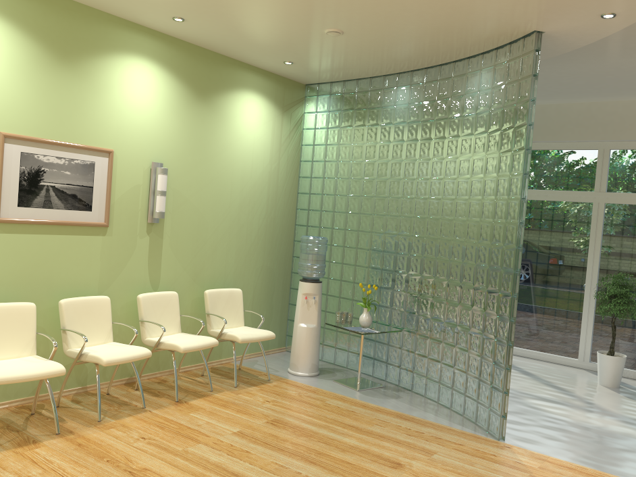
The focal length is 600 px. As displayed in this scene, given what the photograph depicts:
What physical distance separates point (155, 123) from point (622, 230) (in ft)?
19.3

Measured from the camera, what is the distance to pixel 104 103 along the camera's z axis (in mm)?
5280

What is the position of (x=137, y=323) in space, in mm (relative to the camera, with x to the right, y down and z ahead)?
(-1735, 820, 5750)

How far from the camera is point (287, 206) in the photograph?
739 centimetres

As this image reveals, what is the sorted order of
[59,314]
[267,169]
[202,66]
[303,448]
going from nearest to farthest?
[303,448] < [59,314] < [202,66] < [267,169]

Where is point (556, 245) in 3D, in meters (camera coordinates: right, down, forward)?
(3.26, 0.10, 8.18)

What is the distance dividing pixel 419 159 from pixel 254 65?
84.0 inches

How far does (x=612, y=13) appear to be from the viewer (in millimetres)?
4309

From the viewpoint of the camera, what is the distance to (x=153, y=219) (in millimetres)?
5753

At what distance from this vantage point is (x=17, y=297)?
480 centimetres

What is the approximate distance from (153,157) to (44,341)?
1926mm

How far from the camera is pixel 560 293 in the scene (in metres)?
8.14

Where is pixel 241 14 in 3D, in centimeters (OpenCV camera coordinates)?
(-64, -186, 499)

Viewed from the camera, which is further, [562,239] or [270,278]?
[562,239]

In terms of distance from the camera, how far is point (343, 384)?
6214mm

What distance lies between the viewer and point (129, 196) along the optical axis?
5567 mm

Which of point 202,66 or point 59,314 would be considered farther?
point 202,66

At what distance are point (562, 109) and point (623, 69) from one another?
182 centimetres

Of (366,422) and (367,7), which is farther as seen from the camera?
(366,422)

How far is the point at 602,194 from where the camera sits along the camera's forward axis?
25.7ft

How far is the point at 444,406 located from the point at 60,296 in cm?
365

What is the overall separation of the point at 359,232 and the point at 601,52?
303 cm

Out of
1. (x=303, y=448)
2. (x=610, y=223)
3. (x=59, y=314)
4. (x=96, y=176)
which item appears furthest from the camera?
(x=610, y=223)
